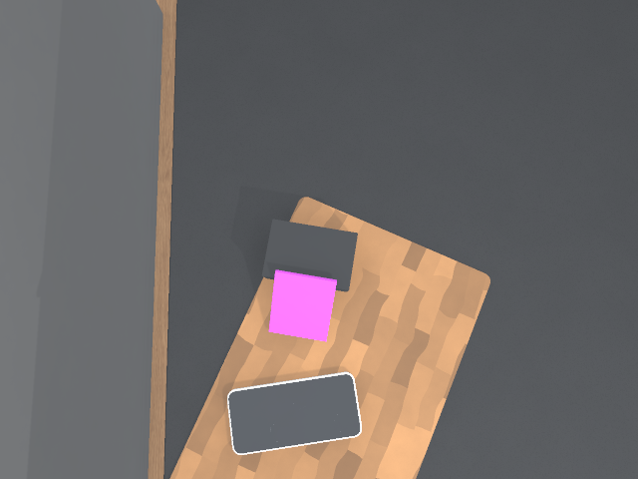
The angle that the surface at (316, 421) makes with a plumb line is 90 deg.
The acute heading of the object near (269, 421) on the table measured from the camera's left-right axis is 9 deg.
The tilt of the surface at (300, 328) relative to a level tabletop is 35 deg.
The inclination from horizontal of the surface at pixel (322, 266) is 0 deg.
